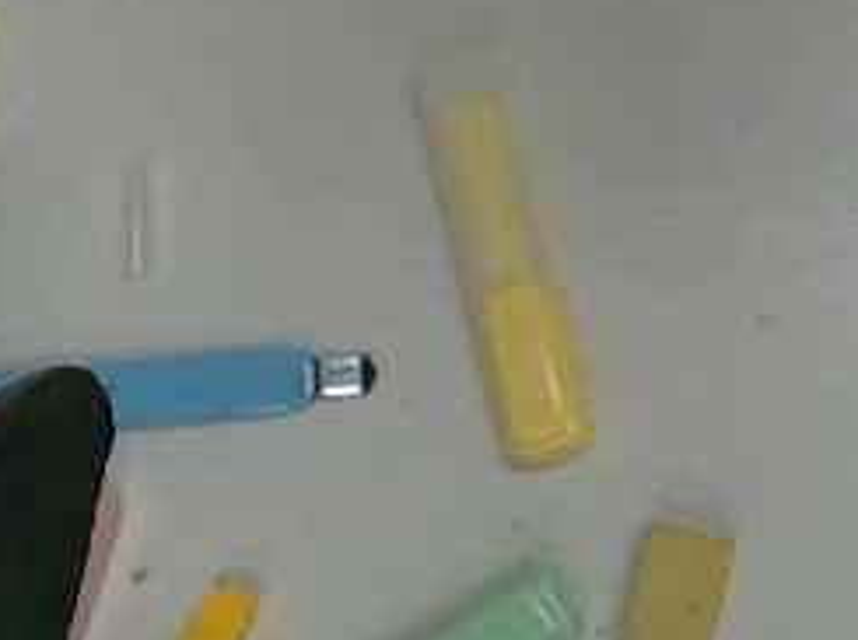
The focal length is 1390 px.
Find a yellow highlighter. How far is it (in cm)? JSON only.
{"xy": [506, 281], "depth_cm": 37.0}
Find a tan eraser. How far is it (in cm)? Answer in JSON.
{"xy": [677, 596], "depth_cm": 34.3}
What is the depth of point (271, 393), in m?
0.377
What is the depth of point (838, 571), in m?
0.348
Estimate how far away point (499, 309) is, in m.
0.366
